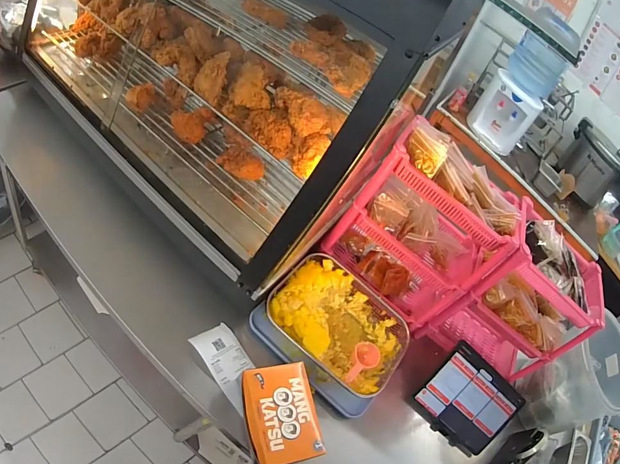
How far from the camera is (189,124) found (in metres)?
0.711

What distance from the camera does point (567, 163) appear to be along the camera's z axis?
2135 millimetres

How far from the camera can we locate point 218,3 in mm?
668

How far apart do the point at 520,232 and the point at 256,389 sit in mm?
535

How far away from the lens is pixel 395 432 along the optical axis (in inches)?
28.92

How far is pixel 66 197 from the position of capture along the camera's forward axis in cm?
79.5

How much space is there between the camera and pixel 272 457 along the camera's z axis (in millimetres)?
545

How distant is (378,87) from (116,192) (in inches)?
23.62

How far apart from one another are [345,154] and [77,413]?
1334mm

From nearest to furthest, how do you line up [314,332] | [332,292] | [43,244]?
[314,332] < [332,292] < [43,244]

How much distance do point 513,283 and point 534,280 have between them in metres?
0.107

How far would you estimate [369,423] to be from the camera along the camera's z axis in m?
0.720

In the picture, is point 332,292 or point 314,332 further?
point 332,292

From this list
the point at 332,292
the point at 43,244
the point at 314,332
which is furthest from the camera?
the point at 43,244

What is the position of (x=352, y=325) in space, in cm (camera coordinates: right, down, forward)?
(9.7, 20.0, 82.7)

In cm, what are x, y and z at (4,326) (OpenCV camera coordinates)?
(-115.3, 43.7, 118.1)

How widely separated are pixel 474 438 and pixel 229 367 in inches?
22.43

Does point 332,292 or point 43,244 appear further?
point 43,244

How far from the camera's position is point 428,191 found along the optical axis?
673 millimetres

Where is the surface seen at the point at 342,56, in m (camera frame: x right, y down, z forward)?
(0.063, -0.284, 0.605)

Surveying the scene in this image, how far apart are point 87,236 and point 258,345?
18.19 inches

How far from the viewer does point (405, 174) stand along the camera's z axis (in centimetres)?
67.4
